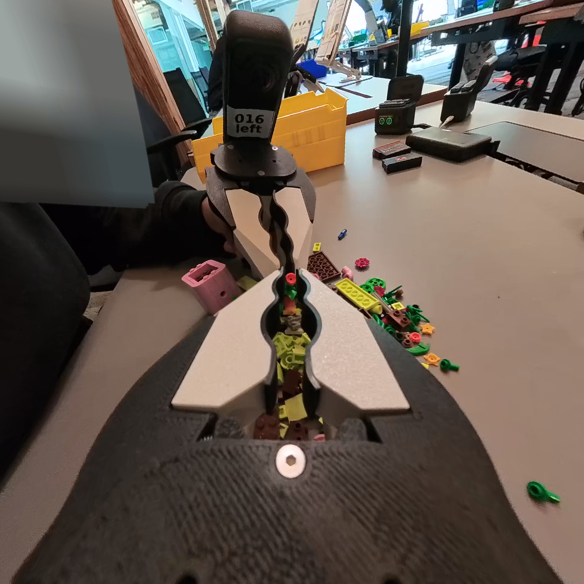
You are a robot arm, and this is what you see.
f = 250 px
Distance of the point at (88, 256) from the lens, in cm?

~34.4 cm.

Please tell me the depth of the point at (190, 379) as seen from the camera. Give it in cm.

~7.1 cm.

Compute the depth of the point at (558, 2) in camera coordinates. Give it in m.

~1.362 m.

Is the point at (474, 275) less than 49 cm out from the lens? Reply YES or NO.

YES.

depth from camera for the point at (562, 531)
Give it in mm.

~111 mm.

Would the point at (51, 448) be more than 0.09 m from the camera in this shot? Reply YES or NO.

YES.

